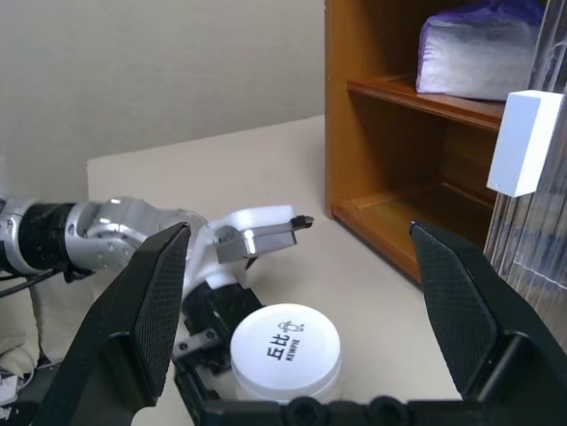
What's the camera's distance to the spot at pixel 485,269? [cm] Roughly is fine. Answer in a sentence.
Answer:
Along the camera's viewing axis, the spot at pixel 485,269 is 8 cm out.
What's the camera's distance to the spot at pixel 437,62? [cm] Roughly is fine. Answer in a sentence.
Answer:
Along the camera's viewing axis, the spot at pixel 437,62 is 31 cm out.
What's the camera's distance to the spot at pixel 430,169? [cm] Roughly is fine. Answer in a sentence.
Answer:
Along the camera's viewing axis, the spot at pixel 430,169 is 49 cm out.
